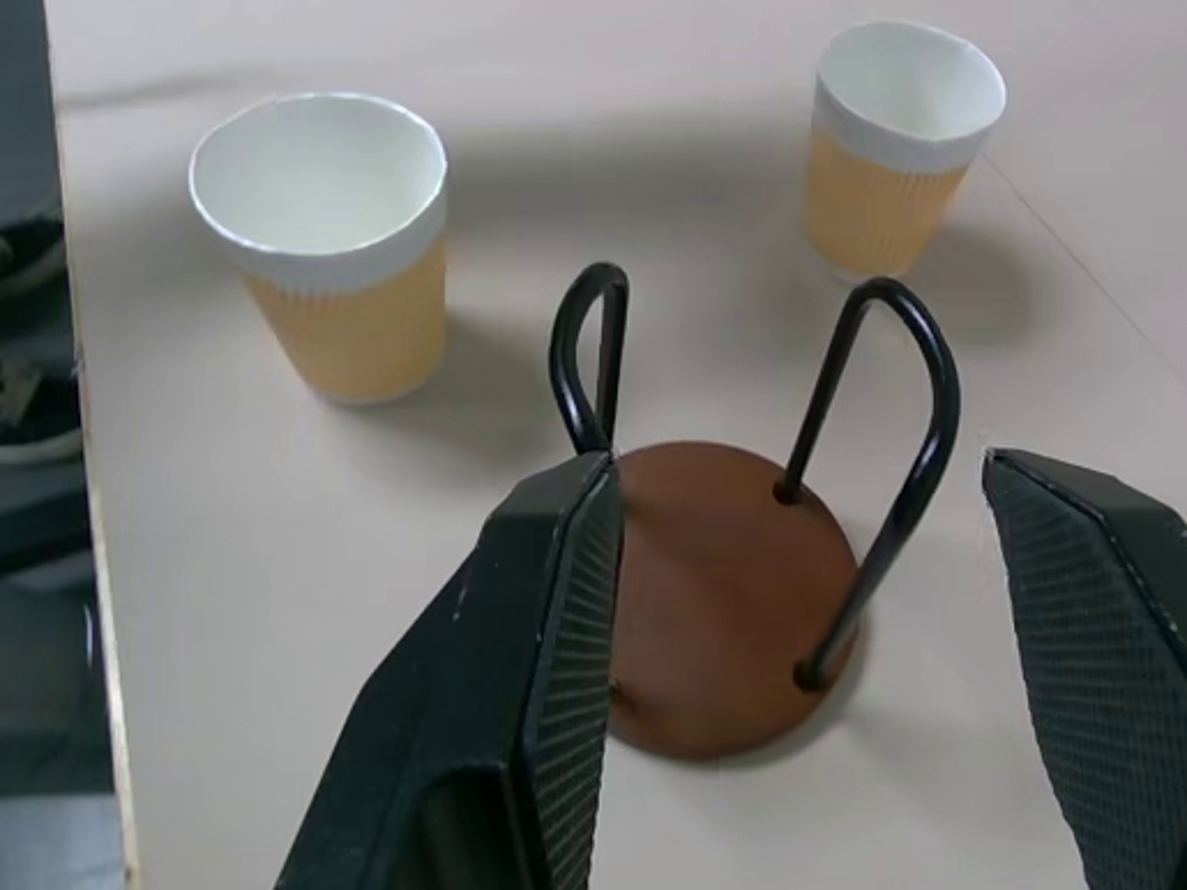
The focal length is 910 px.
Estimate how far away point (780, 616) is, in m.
0.290
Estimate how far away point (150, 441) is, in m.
0.308
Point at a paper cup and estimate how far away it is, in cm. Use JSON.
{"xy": [316, 187], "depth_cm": 29.9}
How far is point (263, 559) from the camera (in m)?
0.291
